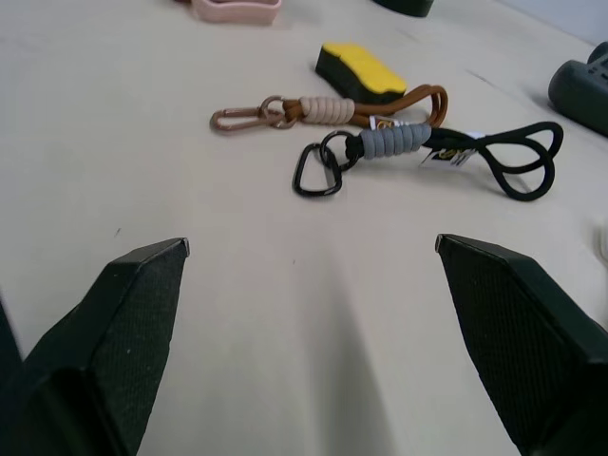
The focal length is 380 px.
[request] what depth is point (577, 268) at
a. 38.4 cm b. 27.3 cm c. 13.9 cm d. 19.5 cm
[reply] d. 19.5 cm
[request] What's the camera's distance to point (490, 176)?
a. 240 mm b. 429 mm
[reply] a. 240 mm
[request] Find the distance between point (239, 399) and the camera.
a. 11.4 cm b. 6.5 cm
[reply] a. 11.4 cm
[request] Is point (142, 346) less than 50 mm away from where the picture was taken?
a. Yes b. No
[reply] b. No
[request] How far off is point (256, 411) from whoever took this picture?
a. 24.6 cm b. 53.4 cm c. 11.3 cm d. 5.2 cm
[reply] c. 11.3 cm
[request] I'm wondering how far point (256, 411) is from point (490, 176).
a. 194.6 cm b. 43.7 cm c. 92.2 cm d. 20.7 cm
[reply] d. 20.7 cm
